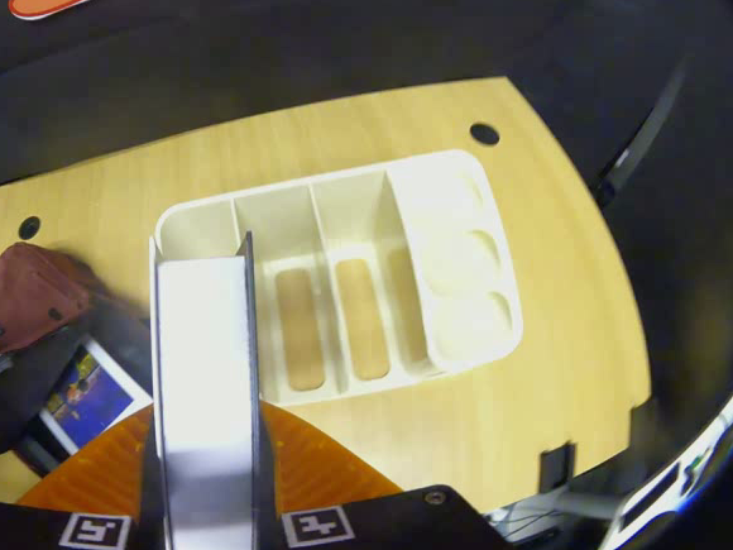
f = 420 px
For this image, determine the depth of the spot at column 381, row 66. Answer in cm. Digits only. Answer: 55.7
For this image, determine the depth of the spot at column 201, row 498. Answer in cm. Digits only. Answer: 10.4
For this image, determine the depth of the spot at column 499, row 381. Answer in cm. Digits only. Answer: 51.6
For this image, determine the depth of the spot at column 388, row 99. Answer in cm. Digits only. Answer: 68.0
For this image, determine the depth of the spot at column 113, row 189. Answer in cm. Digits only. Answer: 58.0
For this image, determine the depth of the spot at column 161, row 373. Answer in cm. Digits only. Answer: 10.9
